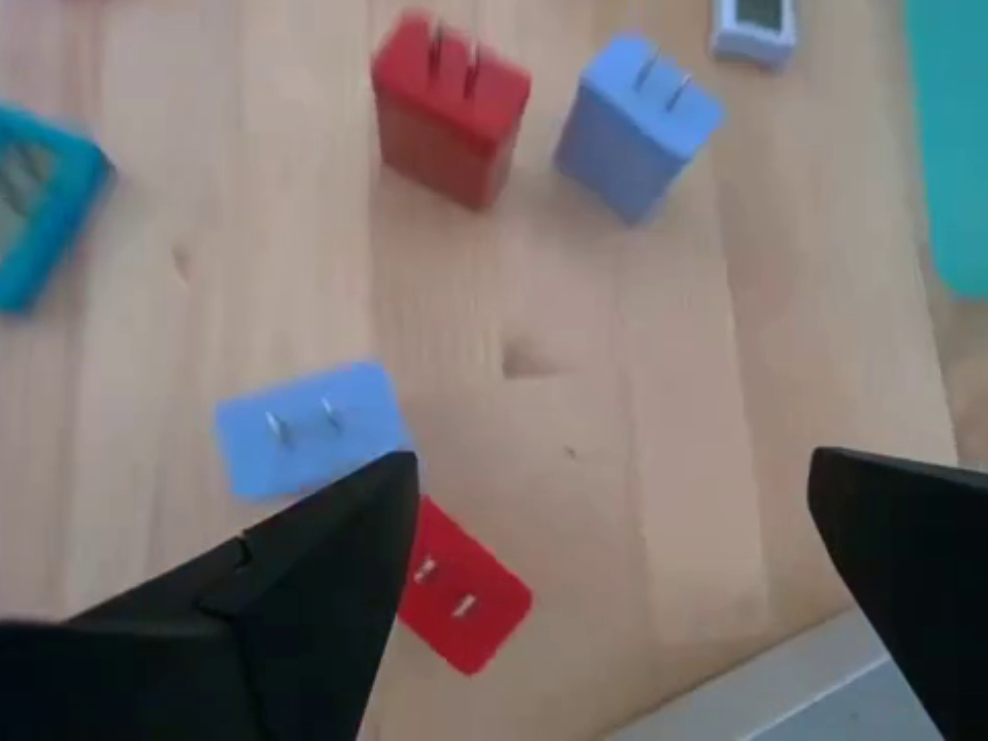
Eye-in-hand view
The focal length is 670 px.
Input: Passing an item from the spot of the red block located at (449,99) to the spot of the blue block located at (641,124), which image direction does it move: right or left?
Output: right
Input: Packing a shelf left to right in the order shown in the photo, does the red block located at (449,99) go in before or after the blue block located at (641,124)?
Output: before
